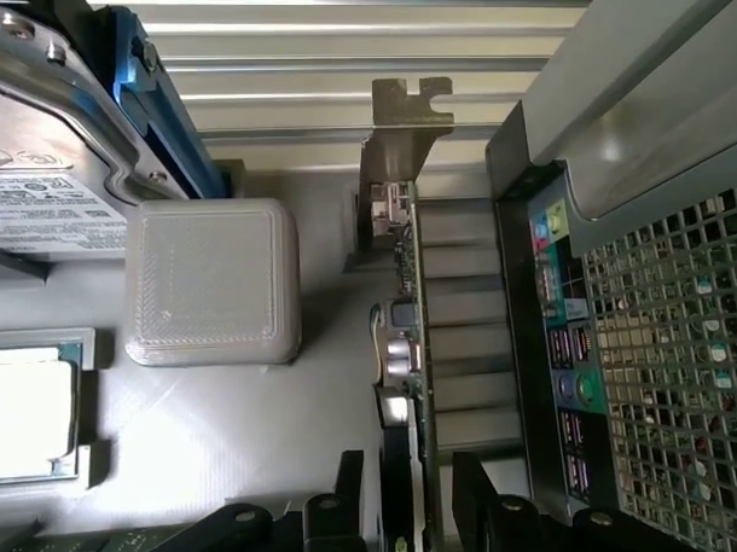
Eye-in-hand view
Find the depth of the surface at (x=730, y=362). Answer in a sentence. Relative to the camera, the surface at (x=730, y=362) sits at a depth of 11.9 centimetres.
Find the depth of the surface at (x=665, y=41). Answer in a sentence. Relative to the camera, the surface at (x=665, y=41) sits at a depth of 11.6 centimetres.
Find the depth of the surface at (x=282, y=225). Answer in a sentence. Relative to the camera, the surface at (x=282, y=225) sits at a depth of 8.1 centimetres.
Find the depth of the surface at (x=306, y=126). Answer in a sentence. Relative to the camera, the surface at (x=306, y=126) sits at a depth of 24.3 centimetres.
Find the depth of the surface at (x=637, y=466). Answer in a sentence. Relative to the camera, the surface at (x=637, y=466) sits at a depth of 15.7 centimetres.
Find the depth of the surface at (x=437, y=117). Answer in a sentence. Relative to the camera, the surface at (x=437, y=117) sits at a depth of 10.9 centimetres.
